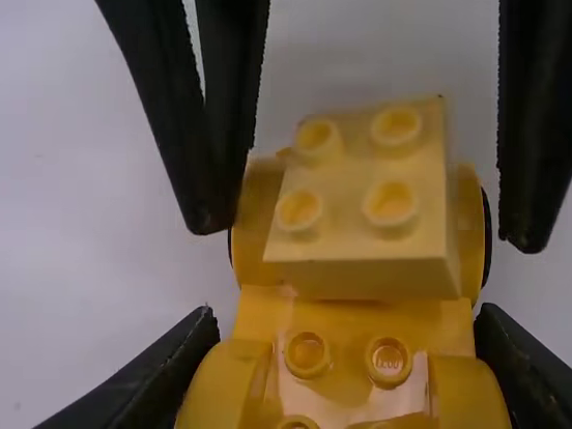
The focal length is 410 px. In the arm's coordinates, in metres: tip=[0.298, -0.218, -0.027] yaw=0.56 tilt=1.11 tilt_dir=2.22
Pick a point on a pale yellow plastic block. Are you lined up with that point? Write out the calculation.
Pale yellow plastic block: pixel (348, 198)
Spot straight below the gripper: (336, 331)
Offset right in the picture ~ 0.009 m
Offset up in the picture ~ 0.014 m
Picture right, in the arm's axes = (cos(yaw), sin(yaw)) = (cos(0.56), sin(0.56)) = (0.847, 0.531)
Picture up, in the arm's axes = (-sin(yaw), cos(yaw)) = (-0.531, 0.847)
Move = offset right * picture right + offset up * picture up = 0.009 * (0.847, 0.531) + 0.014 * (-0.531, 0.847) = (0.000, 0.017) m
New position = tip + move = (0.298, -0.218) + (0.000, 0.017) = (0.298, -0.201) m
Length of the move = sqrt(0.000**2 + 0.017**2) = 0.017 m
Lined up (within 0.02 m)? 0.017 < 0.02, so yes
